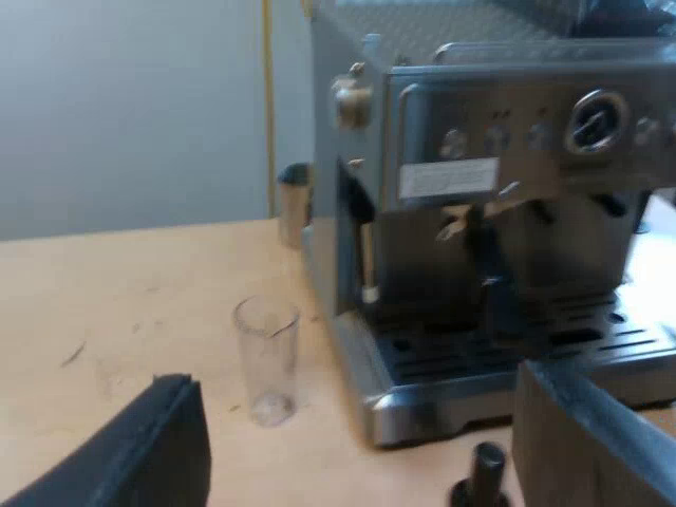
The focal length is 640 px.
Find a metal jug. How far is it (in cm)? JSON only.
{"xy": [294, 203], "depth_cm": 77.8}
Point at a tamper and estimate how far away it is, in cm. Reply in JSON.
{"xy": [484, 475], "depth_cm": 46.0}
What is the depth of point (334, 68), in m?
0.52
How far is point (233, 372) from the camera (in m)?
0.62
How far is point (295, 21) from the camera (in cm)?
114.7
